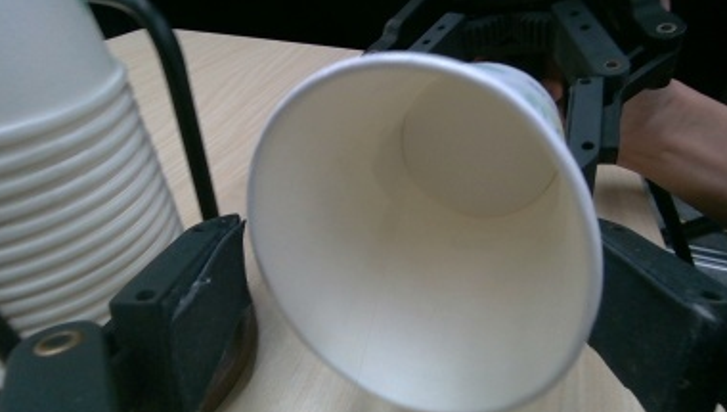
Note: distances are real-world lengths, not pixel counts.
The Euclidean distance from point (347, 363) to point (416, 6) measures 149 millimetres.
The Euclidean distance from point (159, 351) to point (282, 332) measures 118 millimetres.
The Euclidean distance from point (557, 48) to point (607, 215) measures 140 millimetres.
Looking through the camera, point (607, 215) is about 252 millimetres away.
Measured from the camera, point (159, 351) is 64 millimetres away.
Point (416, 6) has a depth from the camera of 177 millimetres.
